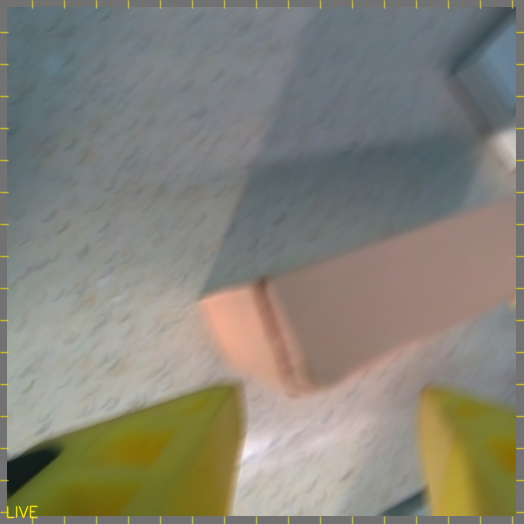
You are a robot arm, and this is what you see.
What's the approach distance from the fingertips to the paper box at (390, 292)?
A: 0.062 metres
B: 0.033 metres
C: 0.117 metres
A
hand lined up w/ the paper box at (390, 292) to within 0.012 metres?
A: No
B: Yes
A
